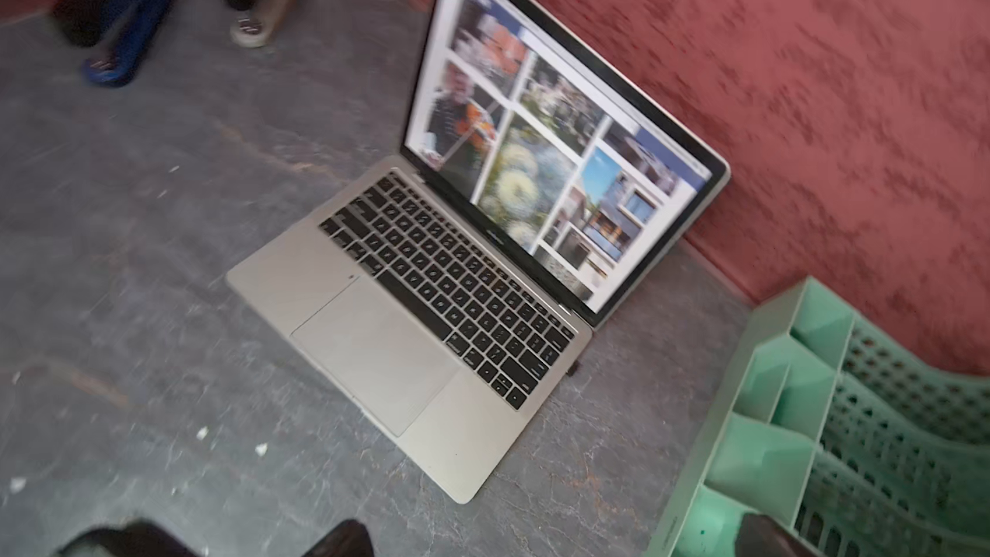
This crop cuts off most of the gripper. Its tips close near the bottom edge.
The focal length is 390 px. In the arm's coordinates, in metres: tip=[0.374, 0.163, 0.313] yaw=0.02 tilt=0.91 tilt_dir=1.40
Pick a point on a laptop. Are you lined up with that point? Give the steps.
Laptop: at (442, 287)
Spot straight below the gripper: (476, 516)
Gap right in the image ≈ -0.055 m
Gap up in the image ≈ 0.208 m
Image right, in the arm's axes = (cos(yaw), sin(yaw)) = (cos(0.02), sin(0.02)) = (1.000, 0.020)
Image up, in the arm's axes = (-sin(yaw), cos(yaw)) = (-0.020, 1.000)
Move = gap right × image right + gap up × image up = -0.055 × (1.000, 0.020) + 0.208 × (-0.020, 1.000) = (-0.059, 0.207) m
Target = tip + move = (0.374, 0.163) + (-0.059, 0.207) = (0.315, 0.370) m
Distance to move = √((-0.059)² + 0.207²) = 0.215 m
Lined up (within 0.02 m)? 0.215 ≥ 0.02, so no
